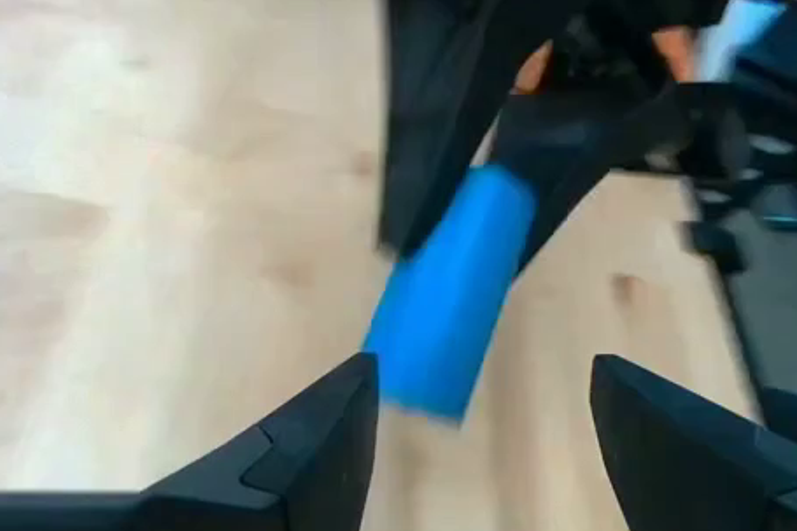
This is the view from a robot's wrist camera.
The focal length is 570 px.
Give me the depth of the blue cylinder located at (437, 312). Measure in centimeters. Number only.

13.1

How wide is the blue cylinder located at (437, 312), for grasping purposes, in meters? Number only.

0.028

